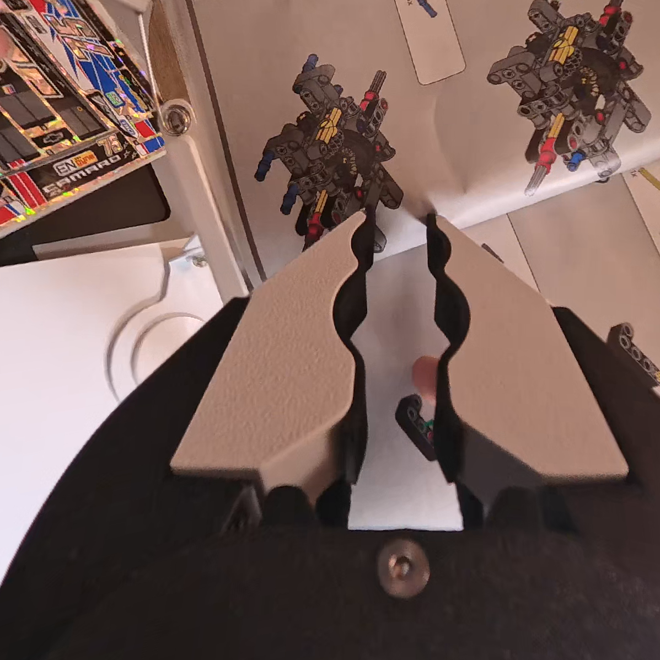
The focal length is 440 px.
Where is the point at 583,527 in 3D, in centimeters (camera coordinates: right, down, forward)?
(3.3, 2.5, 5.7)

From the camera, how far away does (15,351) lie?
27.0 cm

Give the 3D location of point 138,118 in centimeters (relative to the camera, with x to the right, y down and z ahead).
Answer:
(-14.0, -16.1, 33.9)

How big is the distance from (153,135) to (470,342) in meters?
0.343

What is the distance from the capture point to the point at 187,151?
0.165 meters

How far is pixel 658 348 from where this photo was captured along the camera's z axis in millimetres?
139

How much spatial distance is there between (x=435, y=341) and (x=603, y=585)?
112 millimetres

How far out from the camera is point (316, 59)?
0.482 ft

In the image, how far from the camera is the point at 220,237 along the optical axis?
0.169 meters

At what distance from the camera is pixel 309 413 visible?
0.248 feet

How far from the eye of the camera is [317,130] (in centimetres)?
15.0

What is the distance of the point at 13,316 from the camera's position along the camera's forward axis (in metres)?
0.272

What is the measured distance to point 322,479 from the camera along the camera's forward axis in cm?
7.7

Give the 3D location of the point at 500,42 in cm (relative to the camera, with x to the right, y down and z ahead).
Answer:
(5.6, -9.5, 12.6)
